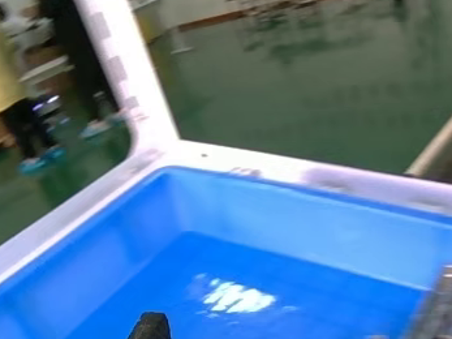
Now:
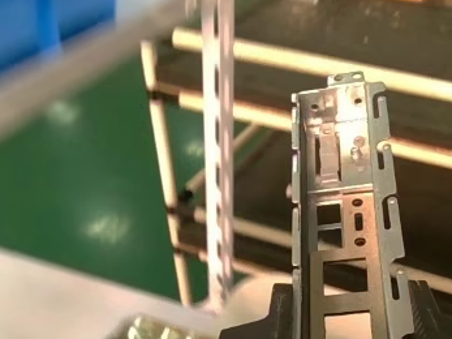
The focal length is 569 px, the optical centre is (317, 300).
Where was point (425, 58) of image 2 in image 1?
out of view
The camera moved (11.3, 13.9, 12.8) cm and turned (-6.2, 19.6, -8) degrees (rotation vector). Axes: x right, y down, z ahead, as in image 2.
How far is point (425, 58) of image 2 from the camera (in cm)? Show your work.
In image 1: out of view, so can't triangulate
Estimated depth ≈ 111.7 cm
